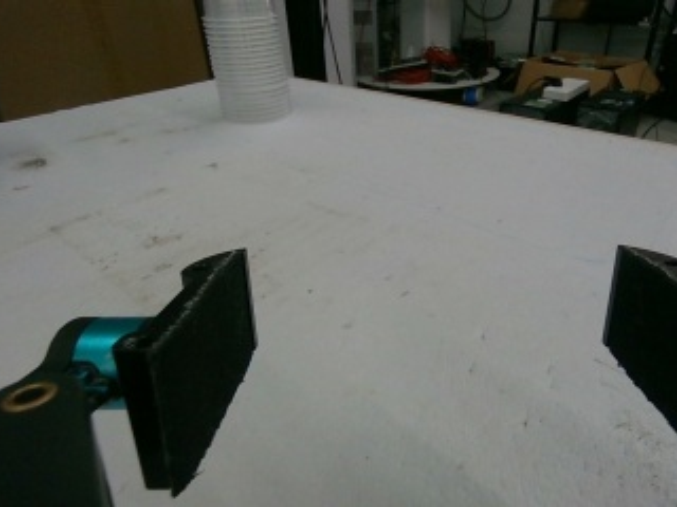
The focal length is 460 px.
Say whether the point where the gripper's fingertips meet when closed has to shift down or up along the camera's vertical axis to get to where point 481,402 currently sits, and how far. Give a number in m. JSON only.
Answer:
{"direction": "down", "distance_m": 0.045}

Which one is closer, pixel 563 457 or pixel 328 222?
pixel 563 457

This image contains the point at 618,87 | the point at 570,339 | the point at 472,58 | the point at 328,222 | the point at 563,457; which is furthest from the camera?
the point at 472,58

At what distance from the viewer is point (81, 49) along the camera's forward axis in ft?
5.412

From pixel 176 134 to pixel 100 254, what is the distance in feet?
0.715

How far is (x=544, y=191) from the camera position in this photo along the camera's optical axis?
0.950ft

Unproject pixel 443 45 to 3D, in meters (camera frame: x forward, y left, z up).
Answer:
(2.426, -0.567, 1.123)

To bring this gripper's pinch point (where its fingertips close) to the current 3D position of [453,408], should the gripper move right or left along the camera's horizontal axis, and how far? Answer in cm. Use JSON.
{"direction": "right", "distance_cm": 2.1}

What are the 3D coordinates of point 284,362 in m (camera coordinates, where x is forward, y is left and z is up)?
(0.182, 0.020, -0.042)

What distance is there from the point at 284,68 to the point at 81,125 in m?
0.217

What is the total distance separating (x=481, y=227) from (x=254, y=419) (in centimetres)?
16.4

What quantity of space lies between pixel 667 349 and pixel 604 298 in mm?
130

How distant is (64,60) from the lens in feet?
5.329

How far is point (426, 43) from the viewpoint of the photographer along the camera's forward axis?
2.338 m

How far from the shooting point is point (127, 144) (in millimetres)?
428

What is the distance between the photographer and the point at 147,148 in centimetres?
41.7

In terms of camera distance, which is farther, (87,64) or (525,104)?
(87,64)

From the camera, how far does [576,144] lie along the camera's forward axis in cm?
35.6

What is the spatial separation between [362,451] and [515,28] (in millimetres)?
2855

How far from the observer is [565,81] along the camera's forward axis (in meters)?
1.475

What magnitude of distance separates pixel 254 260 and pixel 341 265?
0.153ft

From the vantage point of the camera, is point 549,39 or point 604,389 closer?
point 604,389

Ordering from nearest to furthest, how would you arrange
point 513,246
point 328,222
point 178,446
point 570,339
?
point 178,446 < point 570,339 < point 513,246 < point 328,222

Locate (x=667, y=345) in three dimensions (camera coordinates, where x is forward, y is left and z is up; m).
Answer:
(0.079, -0.060, -0.017)

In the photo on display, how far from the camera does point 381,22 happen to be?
2.402 meters

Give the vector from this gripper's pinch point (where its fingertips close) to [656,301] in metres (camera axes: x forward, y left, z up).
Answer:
(-0.029, -0.041, -0.003)

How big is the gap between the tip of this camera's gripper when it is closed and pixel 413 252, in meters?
0.131
